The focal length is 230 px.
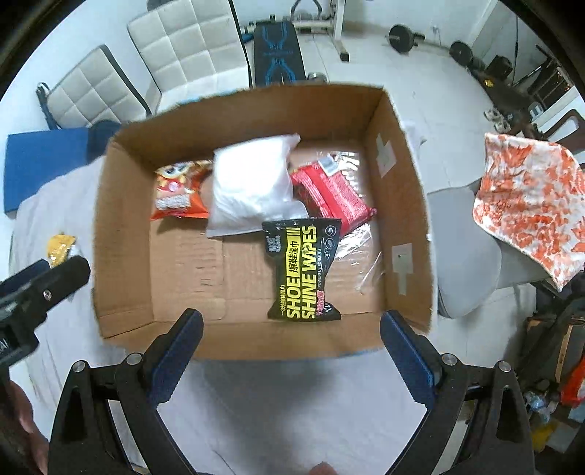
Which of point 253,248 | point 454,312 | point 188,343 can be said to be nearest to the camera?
point 188,343

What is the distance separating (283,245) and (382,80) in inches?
54.36

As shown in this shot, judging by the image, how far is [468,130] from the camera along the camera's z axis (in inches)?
38.19

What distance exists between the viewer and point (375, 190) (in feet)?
0.81

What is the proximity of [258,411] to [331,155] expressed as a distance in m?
0.33

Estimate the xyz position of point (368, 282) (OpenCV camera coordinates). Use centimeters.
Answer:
(8.2, 4.5, 24.1)

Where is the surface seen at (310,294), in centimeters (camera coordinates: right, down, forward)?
(1.5, 5.1, 21.7)

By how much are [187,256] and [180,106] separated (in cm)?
17.0

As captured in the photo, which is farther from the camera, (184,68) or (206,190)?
(184,68)

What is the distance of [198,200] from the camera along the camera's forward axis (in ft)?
0.79

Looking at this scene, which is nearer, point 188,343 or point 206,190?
point 188,343

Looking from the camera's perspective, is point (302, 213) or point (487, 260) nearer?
point (302, 213)

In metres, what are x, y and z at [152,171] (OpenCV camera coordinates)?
(-0.199, -0.098, 0.263)

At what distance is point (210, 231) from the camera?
0.809ft

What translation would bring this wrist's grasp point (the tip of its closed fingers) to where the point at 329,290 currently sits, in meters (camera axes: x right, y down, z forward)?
(0.036, 0.017, 0.114)

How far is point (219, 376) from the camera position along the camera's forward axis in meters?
0.23

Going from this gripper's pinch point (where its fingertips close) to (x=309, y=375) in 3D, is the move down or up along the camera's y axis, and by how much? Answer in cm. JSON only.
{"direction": "down", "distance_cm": 11.9}

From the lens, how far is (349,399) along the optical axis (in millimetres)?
229

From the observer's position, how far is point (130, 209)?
227mm

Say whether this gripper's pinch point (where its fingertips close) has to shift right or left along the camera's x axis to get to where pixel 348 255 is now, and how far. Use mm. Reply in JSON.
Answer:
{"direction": "right", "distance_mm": 58}

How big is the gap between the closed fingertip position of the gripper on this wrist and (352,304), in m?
0.13

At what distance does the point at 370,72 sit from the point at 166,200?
141.6 centimetres

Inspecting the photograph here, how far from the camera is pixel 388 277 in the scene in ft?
0.75

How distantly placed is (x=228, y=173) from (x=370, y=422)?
35.6cm

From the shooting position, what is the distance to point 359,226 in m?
0.25

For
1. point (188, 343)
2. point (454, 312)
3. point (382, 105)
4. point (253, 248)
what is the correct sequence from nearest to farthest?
point (188, 343) < point (382, 105) < point (253, 248) < point (454, 312)

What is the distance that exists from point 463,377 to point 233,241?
24.4 cm
